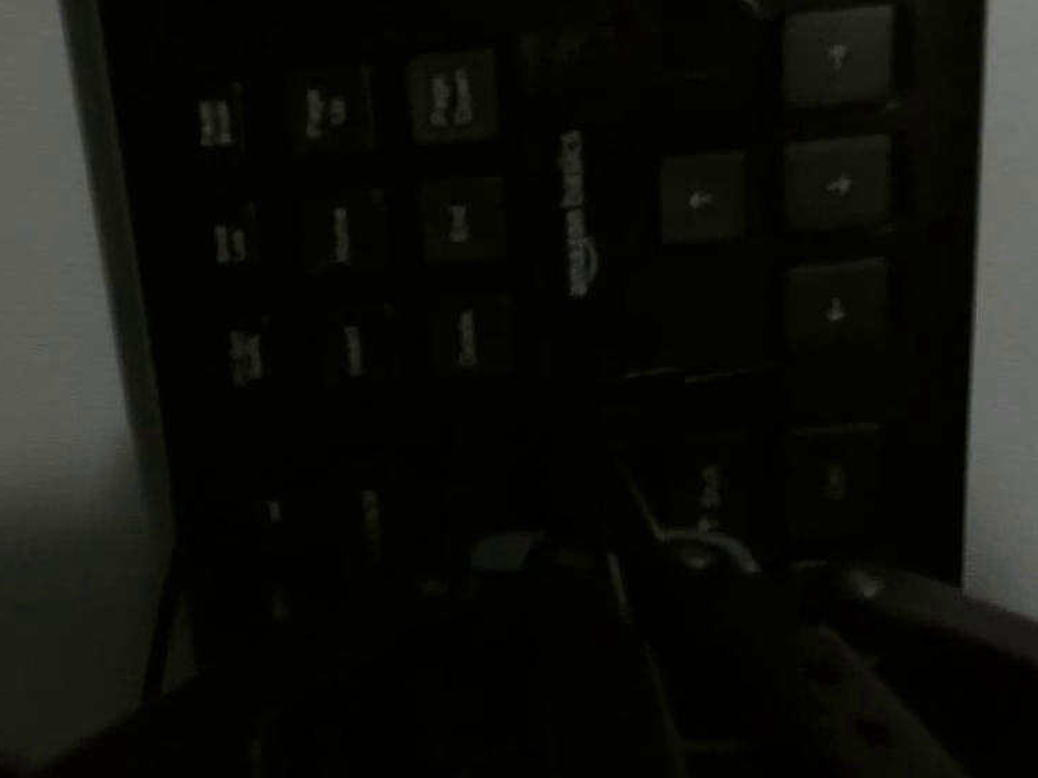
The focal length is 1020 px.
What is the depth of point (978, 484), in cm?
18.5
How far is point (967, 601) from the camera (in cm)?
11.7
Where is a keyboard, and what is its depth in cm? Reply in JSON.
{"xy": [536, 158], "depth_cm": 16.2}
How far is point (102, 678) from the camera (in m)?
0.23
